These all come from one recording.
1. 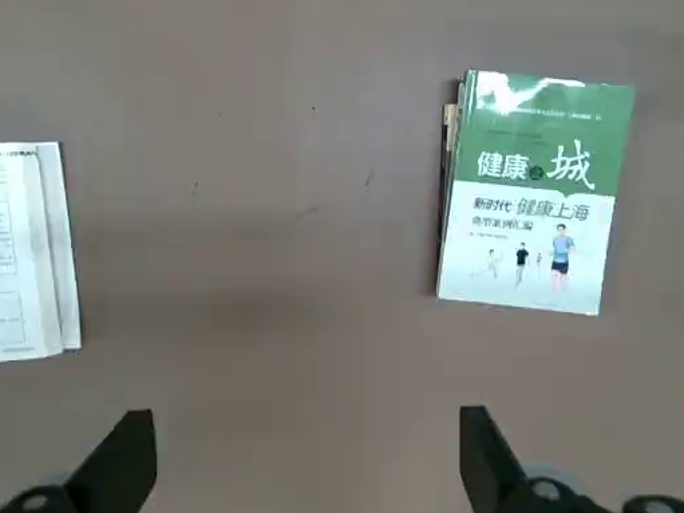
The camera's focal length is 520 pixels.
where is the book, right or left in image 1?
Right.
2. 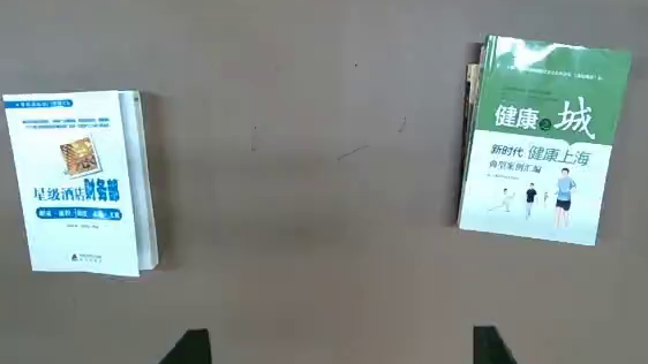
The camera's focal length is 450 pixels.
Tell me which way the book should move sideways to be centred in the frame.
Right.
